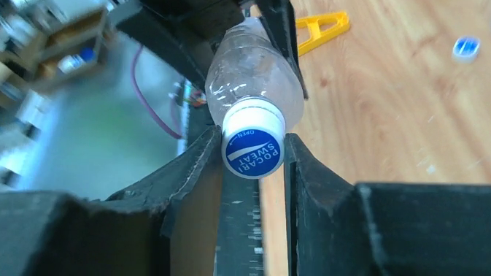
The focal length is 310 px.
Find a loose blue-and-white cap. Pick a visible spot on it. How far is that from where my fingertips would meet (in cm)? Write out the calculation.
Where the fingertips would meet: pixel (254, 137), depth ~ 14.9 cm
Loose blue-and-white cap: pixel (466, 47), depth ~ 42.8 cm
Forward = object depth - fingertip depth = 42.8 - 14.9 = 27.9 cm
Right of the fingertips ~ 28.1 cm
Down from the fingertips ~ -8.9 cm
Distance = sqrt(forward**2 + right**2 + down**2) = sqrt(27.9**2 + 28.1**2 + (-8.9)**2) = 40.6 cm
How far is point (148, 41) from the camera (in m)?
0.186
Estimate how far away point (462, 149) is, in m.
0.366
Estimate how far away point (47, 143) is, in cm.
65.1
